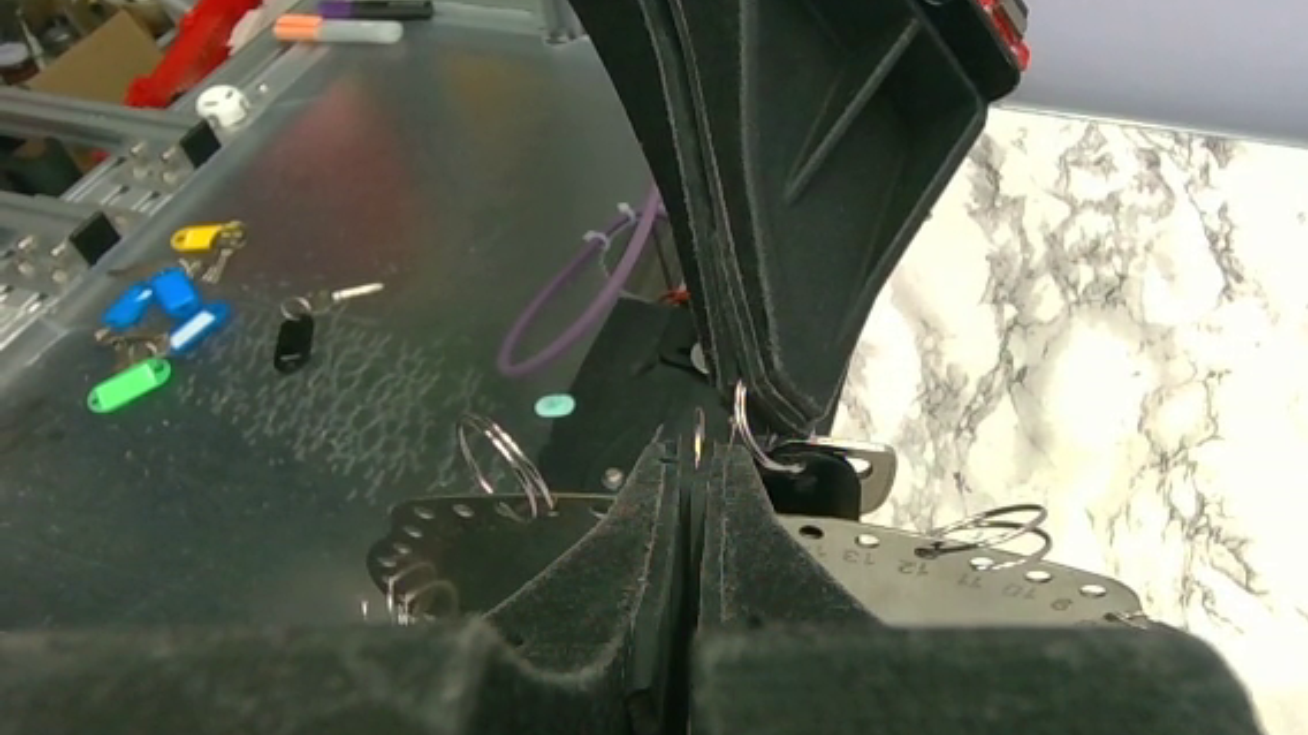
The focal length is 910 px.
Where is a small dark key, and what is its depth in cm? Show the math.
Location: (825, 489)
Endpoints: (810, 514), (815, 450)
Size in pixels = √((815 − 810)² + (514 − 450)²) = 64 px
Actual size ≈ 1.1 cm
Depth = focal length × actual size / size in pixels = 910 × 1.1 / 64 = 15.6 cm
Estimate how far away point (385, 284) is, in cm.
61.3
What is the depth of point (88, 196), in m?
0.687
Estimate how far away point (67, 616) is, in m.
0.457
